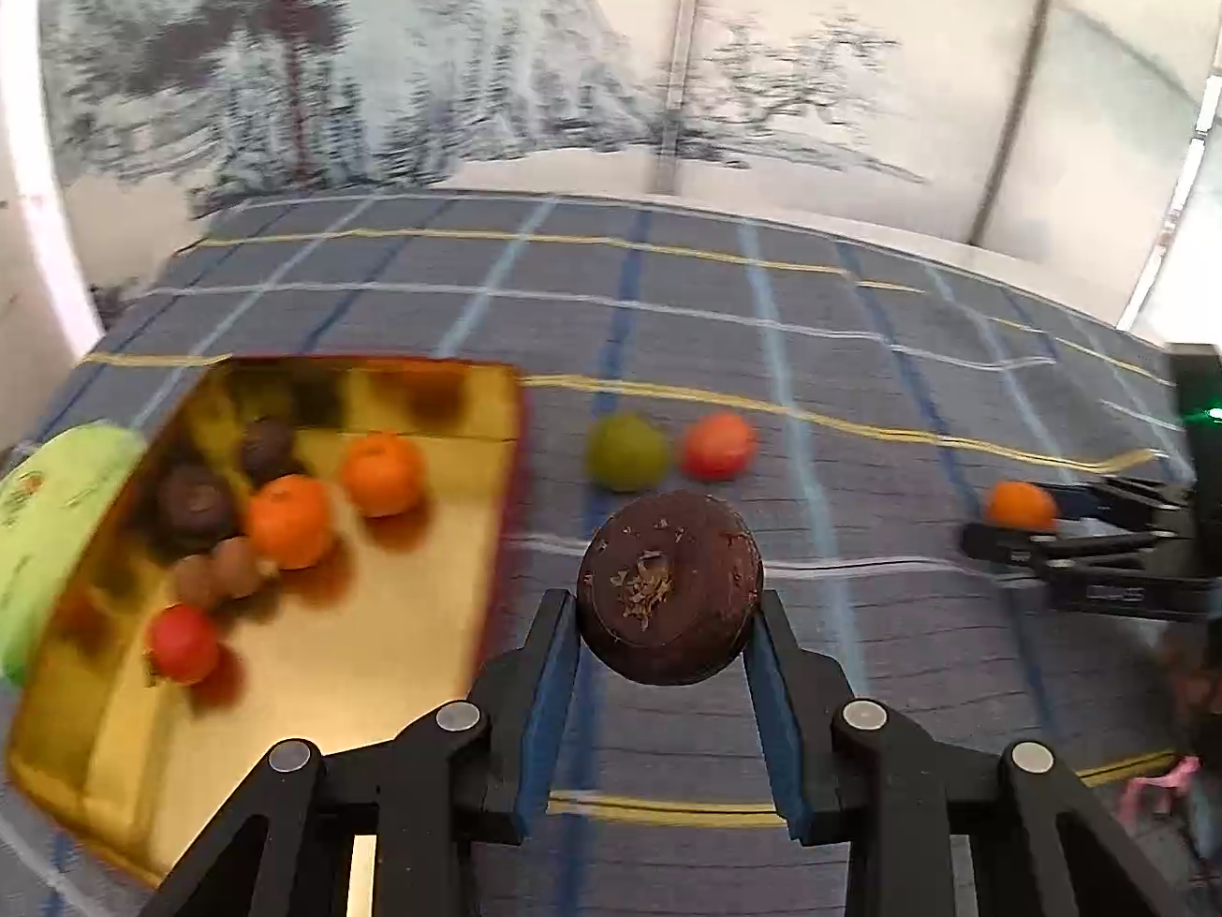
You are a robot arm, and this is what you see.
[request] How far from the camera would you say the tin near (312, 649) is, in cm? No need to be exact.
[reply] 19 centimeters
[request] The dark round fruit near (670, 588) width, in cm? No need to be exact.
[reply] 3 centimeters
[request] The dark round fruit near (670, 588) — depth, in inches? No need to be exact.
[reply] 4 inches
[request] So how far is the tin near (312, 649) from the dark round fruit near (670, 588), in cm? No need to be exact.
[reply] 17 centimeters
